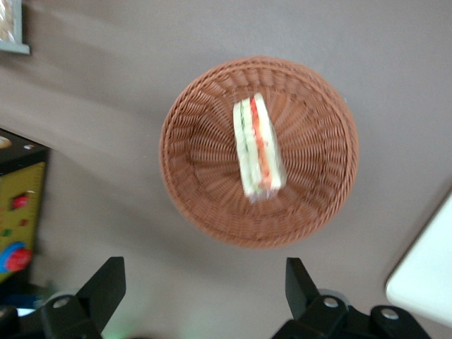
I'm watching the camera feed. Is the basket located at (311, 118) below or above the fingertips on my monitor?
above

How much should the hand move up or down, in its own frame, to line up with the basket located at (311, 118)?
up by 3.6 inches

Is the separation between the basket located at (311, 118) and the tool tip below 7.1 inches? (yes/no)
no

